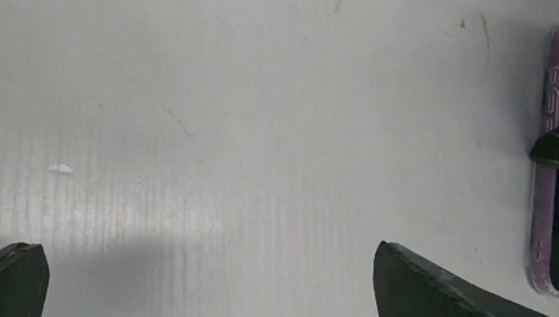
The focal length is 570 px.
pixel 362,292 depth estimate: 25 centimetres
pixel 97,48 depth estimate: 20 centimetres
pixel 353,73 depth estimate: 25 centimetres
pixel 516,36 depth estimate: 31 centimetres
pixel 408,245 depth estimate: 26 centimetres
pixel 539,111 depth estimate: 32 centimetres
